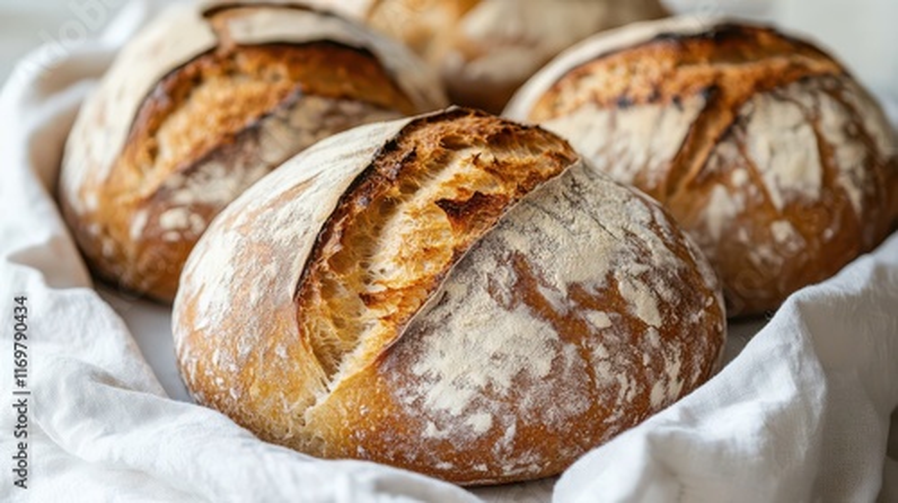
(1) For pixel column 801, row 202 and pixel column 598, row 369, how much farther from the camera is the first? Use a full sentence.
Solution: Relative to the camera, pixel column 801, row 202 is deeper than pixel column 598, row 369 by 14.4 cm.
(2) Give me the depth of the round sourdough loaf located at column 448, row 304. Use a full sentence.
Solution: The range from the camera to the round sourdough loaf located at column 448, row 304 is 71.6 cm.
(3) Depth reading at pixel column 126, row 227? Use a full sentence.
Solution: The camera sees pixel column 126, row 227 at a depth of 90.0 cm.
